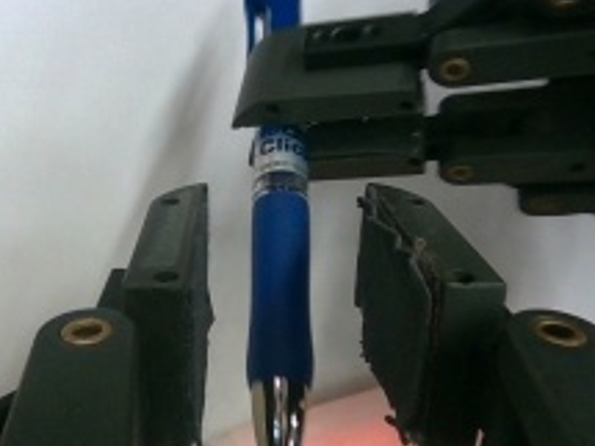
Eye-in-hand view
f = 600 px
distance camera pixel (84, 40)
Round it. 0.21m
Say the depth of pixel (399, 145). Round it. 0.13m
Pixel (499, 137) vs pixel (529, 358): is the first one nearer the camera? no
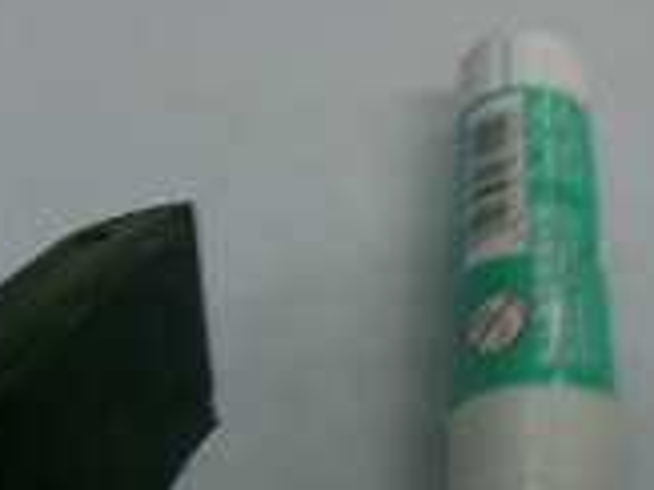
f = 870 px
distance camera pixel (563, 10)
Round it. 0.19m
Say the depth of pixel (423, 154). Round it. 0.17m
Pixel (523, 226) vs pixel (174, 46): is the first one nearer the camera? yes
